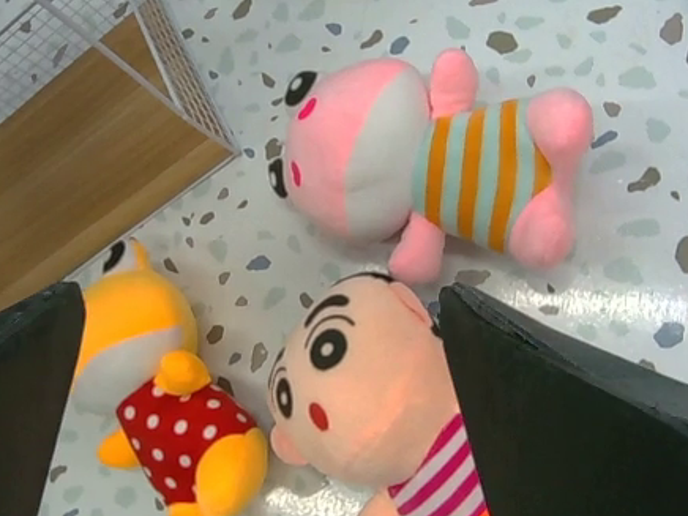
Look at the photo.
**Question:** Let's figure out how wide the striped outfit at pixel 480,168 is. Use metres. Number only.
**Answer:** 0.066

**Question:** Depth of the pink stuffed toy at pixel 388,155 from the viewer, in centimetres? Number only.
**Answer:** 34.7

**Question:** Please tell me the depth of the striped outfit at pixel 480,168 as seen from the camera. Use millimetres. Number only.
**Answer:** 333

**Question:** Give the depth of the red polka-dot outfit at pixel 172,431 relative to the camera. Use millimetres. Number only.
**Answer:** 373

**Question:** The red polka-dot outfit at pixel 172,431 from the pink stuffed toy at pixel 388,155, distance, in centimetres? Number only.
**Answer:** 20.7

